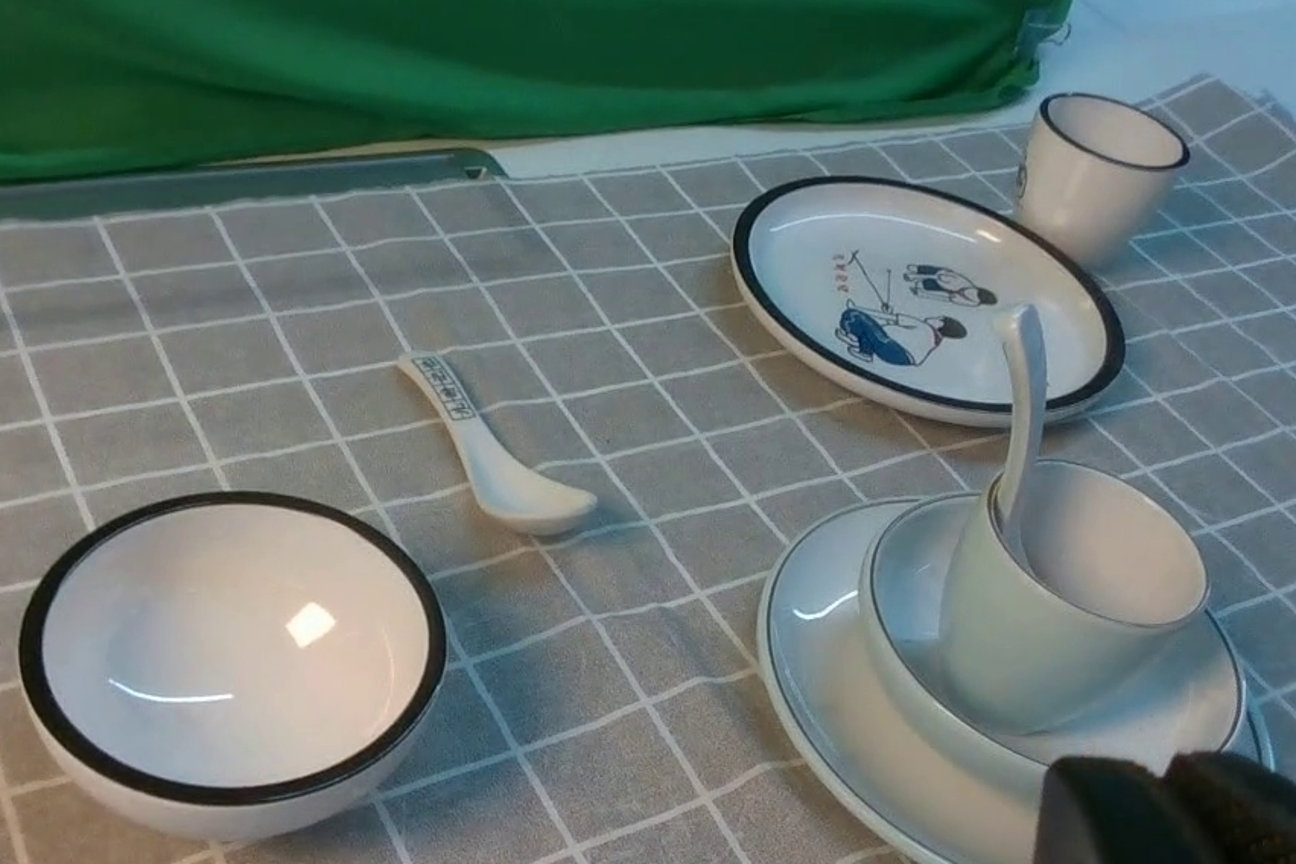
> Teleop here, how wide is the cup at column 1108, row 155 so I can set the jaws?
~73 millimetres
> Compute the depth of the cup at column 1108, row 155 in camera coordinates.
~718 millimetres
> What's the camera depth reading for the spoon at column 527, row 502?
~502 millimetres
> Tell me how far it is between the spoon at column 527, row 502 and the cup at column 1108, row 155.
~404 millimetres
